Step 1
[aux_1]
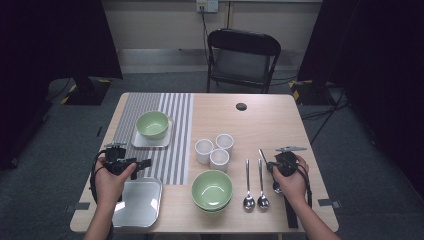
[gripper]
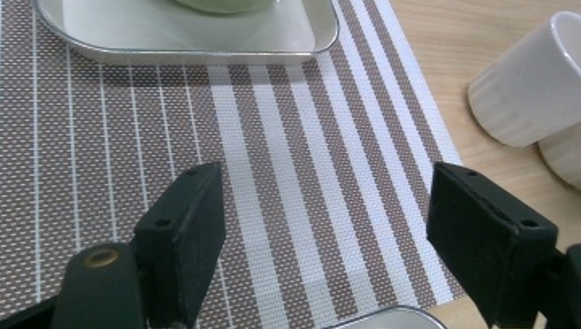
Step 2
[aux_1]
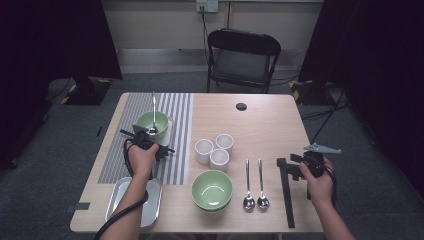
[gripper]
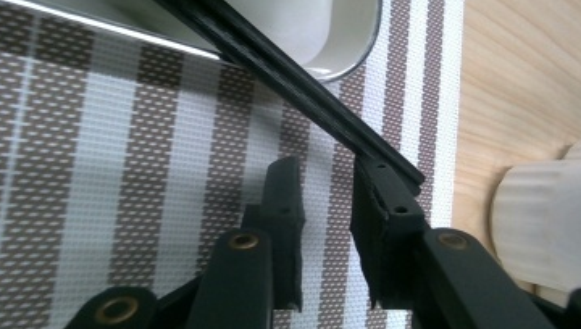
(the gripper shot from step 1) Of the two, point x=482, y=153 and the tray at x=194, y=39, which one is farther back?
point x=482, y=153

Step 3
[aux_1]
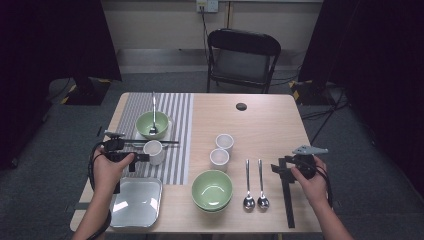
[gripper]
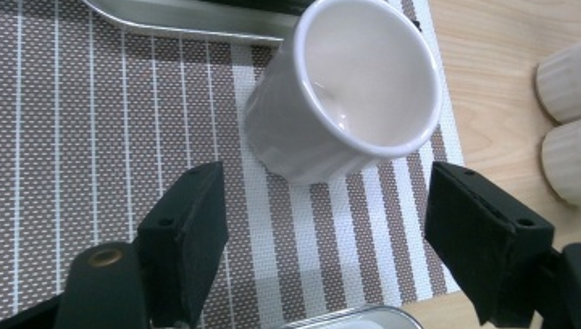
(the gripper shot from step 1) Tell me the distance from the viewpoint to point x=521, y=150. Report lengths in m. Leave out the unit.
0.251

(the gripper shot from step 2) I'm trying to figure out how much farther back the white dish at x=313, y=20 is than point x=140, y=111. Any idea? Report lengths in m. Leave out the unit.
0.026

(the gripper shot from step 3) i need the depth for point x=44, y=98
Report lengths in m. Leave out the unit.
0.143

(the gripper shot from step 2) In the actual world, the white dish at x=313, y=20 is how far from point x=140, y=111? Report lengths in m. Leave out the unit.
0.066

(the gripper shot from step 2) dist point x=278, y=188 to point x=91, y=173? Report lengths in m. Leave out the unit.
0.049

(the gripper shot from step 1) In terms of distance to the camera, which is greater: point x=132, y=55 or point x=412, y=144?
point x=412, y=144

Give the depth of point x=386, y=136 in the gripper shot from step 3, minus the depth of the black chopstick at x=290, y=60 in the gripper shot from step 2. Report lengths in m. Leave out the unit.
0.064

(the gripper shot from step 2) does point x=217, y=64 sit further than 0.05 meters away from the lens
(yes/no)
yes

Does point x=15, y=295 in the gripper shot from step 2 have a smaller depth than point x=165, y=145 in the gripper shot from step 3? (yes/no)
yes

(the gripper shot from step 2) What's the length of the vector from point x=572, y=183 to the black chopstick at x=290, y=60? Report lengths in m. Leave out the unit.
0.141

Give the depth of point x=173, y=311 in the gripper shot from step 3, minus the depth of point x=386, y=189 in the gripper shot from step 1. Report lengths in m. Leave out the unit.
-0.124

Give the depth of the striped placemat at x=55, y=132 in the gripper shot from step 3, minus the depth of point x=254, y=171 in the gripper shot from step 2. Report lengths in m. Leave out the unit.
0.030

